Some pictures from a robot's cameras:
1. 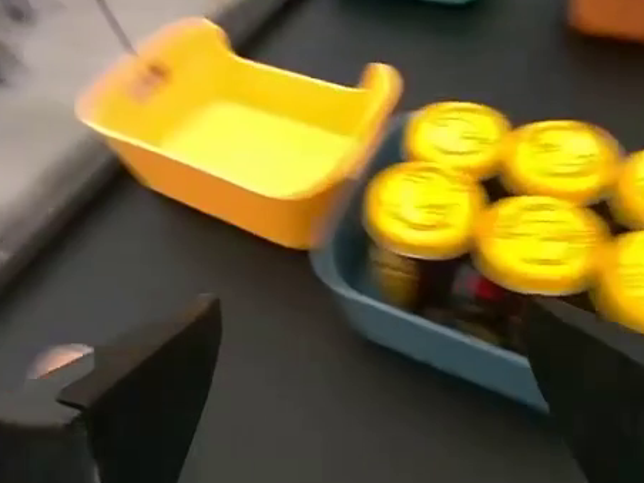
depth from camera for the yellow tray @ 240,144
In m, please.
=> 0.407
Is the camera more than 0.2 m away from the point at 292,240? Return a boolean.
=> true
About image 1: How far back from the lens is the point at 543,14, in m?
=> 0.491
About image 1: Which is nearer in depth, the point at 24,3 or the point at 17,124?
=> point at 17,124
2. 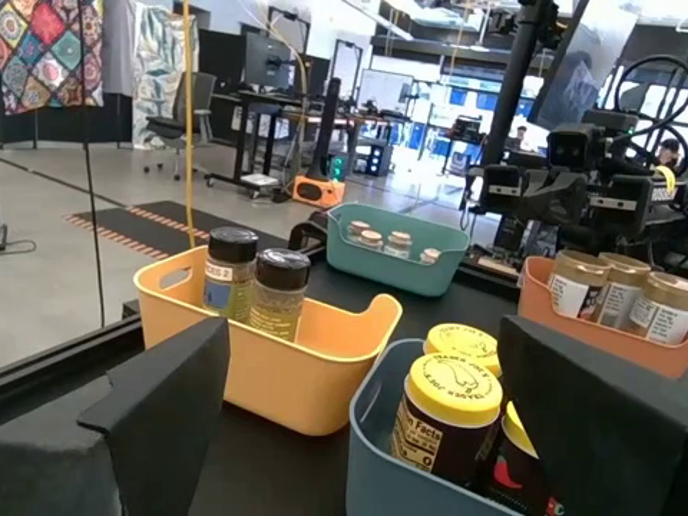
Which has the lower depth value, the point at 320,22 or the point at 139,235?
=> point at 139,235
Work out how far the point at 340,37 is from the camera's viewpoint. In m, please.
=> 5.103
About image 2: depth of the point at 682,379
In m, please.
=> 0.575
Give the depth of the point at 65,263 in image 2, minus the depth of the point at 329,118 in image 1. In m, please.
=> 1.987
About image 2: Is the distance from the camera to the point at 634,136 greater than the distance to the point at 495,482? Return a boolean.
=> true
